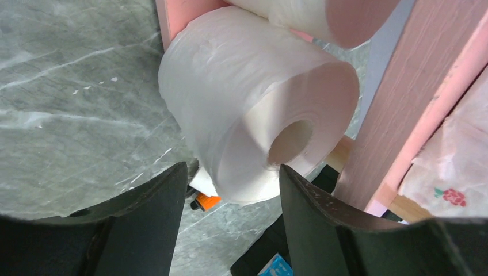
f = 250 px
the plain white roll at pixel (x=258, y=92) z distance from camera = 12 cm
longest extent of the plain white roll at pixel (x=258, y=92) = 14 cm
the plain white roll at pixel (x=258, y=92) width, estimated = 9 cm
